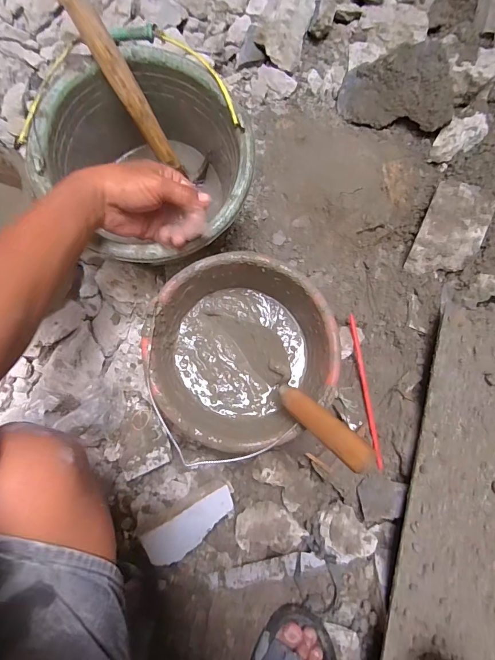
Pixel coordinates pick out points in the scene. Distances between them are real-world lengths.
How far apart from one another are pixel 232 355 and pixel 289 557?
34.2 centimetres

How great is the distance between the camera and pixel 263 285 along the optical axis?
541 millimetres

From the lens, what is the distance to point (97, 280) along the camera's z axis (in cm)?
62.0

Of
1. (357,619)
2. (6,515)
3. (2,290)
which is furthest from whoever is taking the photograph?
(357,619)

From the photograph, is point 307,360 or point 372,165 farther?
point 372,165

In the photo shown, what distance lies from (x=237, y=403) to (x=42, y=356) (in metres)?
0.356

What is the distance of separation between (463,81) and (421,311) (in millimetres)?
455

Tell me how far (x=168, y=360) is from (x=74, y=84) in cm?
38.1

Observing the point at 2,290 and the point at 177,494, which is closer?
the point at 2,290

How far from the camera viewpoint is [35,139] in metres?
0.453

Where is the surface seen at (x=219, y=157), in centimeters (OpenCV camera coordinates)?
(-4.4, -26.9, 57.2)

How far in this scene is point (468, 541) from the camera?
53.2 cm

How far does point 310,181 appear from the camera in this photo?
0.651m

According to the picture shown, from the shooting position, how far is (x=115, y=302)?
2.066 feet

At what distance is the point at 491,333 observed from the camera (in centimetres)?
59.1

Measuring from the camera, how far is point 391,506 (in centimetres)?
57.6

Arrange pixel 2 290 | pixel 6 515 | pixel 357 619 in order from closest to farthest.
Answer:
pixel 6 515
pixel 2 290
pixel 357 619

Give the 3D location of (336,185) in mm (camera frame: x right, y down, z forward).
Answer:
(157, -257, 651)

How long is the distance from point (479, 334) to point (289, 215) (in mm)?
369

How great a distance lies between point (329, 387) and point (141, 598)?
0.412 m

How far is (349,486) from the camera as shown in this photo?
620 millimetres

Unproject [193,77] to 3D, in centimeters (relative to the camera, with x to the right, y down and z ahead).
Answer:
(-7.4, -34.5, 50.0)

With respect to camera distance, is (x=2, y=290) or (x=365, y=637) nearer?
(x=2, y=290)
